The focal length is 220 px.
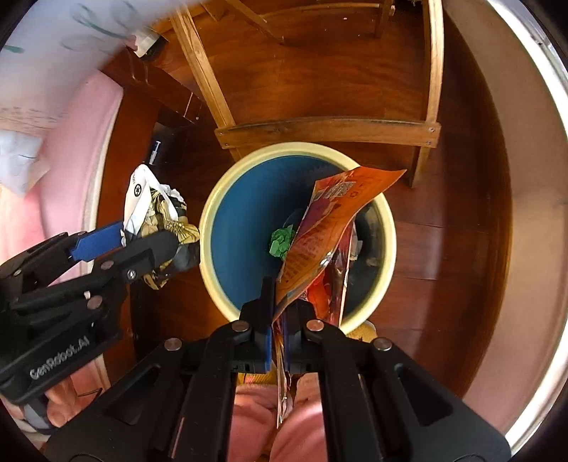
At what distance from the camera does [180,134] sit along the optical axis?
0.661 m

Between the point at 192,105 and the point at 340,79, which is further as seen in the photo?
the point at 192,105

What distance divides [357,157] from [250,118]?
319mm

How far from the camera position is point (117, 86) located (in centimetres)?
32.3

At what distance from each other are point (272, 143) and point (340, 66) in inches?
14.55

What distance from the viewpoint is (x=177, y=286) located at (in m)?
0.609

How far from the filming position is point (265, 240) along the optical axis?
41.9cm

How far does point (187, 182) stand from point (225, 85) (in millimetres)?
349

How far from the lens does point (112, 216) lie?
1.324 ft

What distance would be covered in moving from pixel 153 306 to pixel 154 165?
506mm

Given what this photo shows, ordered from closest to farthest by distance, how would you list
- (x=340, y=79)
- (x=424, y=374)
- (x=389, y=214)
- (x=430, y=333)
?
1. (x=424, y=374)
2. (x=389, y=214)
3. (x=430, y=333)
4. (x=340, y=79)

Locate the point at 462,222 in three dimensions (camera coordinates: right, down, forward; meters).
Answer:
(0.431, -0.003, 0.375)

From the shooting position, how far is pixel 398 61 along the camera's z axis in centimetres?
43.8

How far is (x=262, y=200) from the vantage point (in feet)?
1.197

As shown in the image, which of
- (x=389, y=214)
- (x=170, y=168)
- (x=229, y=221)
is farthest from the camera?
(x=170, y=168)

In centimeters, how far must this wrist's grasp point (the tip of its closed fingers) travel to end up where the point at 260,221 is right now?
26.9

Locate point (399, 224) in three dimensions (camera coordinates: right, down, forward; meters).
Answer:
(0.266, 0.002, 0.427)

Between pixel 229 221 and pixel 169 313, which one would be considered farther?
pixel 169 313

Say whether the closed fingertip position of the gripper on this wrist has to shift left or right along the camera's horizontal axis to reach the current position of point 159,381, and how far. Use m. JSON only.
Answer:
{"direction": "left", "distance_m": 0.038}

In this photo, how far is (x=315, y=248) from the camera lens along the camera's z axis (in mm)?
110

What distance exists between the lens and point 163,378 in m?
0.050

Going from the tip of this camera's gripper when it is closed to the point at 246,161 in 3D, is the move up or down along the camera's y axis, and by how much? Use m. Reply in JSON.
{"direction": "up", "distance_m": 0.117}

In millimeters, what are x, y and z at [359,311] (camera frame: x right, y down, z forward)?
(92, 98, 220)

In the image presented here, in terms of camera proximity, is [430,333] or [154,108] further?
[154,108]

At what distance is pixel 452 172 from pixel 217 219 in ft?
1.722

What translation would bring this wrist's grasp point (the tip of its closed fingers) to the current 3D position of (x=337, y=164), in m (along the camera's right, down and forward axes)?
(0.068, -0.106, 0.115)

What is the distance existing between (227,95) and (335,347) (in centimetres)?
72.7
